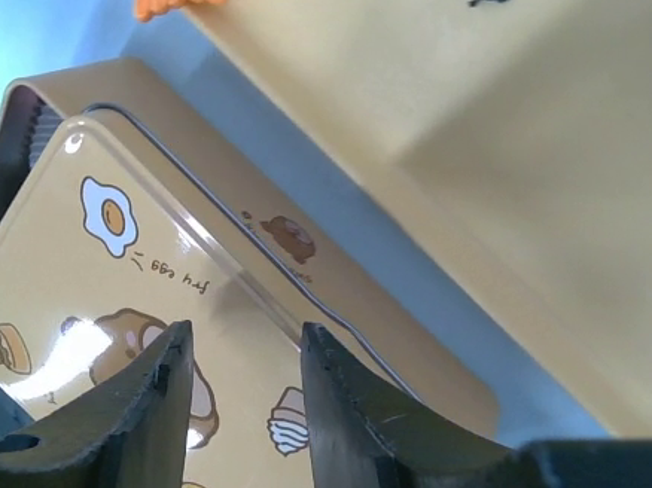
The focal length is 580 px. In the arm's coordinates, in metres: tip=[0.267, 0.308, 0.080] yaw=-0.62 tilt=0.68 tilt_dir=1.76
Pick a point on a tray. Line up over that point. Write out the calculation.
Tray: at (530, 131)
Where the gripper would land: (262, 316)
Error right in the image ≈ 0.052 m
Error up in the image ≈ 0.046 m
Image right, in the arm's axes = (cos(yaw), sin(yaw)) = (cos(-0.62), sin(-0.62)) = (0.814, -0.581)
Image up, in the arm's axes = (-sin(yaw), cos(yaw)) = (0.581, 0.814)
Move = error right * image right + error up * image up = 0.052 * (0.814, -0.581) + 0.046 * (0.581, 0.814) = (0.069, 0.007) m
Target = tip + move = (0.267, 0.308) + (0.069, 0.007) = (0.336, 0.315) m
Distance to move = sqrt(0.069^2 + 0.007^2) = 0.069 m
Lined up before moving (within 0.02 m)? 0.069 >= 0.02, so no
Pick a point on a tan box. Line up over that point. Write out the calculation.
Tan box: at (143, 225)
Where the gripper would land: (262, 316)
Error right in the image ≈ -0.035 m
Error up in the image ≈ 0.021 m
Image right, in the arm's axes = (cos(yaw), sin(yaw)) = (cos(-0.62), sin(-0.62)) = (0.814, -0.581)
Image up, in the arm's axes = (-sin(yaw), cos(yaw)) = (0.581, 0.814)
Move = error right * image right + error up * image up = -0.035 * (0.814, -0.581) + 0.021 * (0.581, 0.814) = (-0.016, 0.037) m
Target = tip + move = (0.267, 0.308) + (-0.016, 0.037) = (0.251, 0.345) m
Distance to move = sqrt((-0.016)^2 + 0.037^2) = 0.040 m
Lined up before moving (within 0.02 m)? 0.040 >= 0.02, so no
